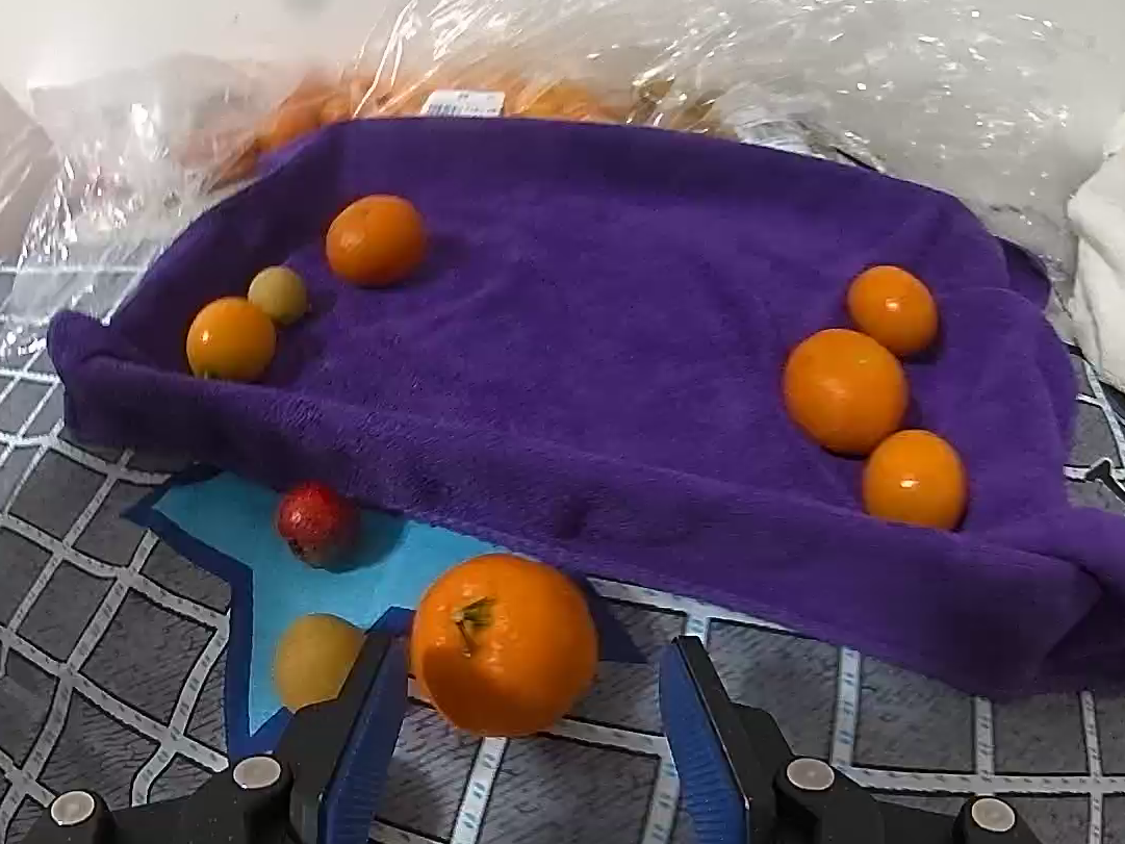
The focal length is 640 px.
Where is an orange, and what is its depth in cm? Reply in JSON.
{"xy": [506, 650], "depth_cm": 12.7}
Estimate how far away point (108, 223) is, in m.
0.304
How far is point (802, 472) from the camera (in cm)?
18.1
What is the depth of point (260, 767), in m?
0.075
